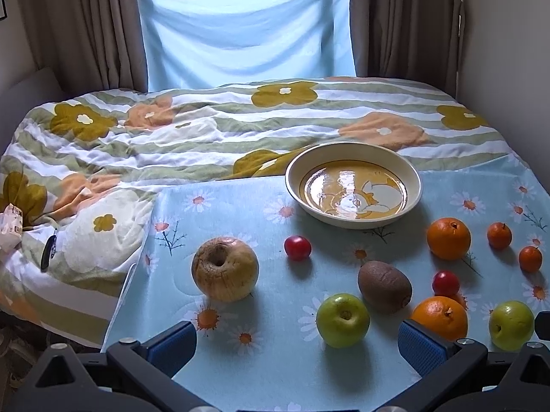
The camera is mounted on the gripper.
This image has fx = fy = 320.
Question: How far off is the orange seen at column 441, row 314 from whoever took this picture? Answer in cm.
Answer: Somewhere near 27.1 centimetres.

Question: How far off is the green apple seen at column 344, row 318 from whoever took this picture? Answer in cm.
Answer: Somewhere near 28.8 centimetres.

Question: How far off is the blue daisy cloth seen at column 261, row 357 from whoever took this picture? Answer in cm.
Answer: Somewhere near 30.5 centimetres.

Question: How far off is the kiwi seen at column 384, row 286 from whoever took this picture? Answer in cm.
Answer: Somewhere near 31.5 centimetres.

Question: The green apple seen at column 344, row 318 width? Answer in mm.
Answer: 49 millimetres wide.

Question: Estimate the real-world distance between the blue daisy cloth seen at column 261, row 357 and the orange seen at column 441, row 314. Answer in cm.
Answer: Roughly 18.0 centimetres in a straight line.

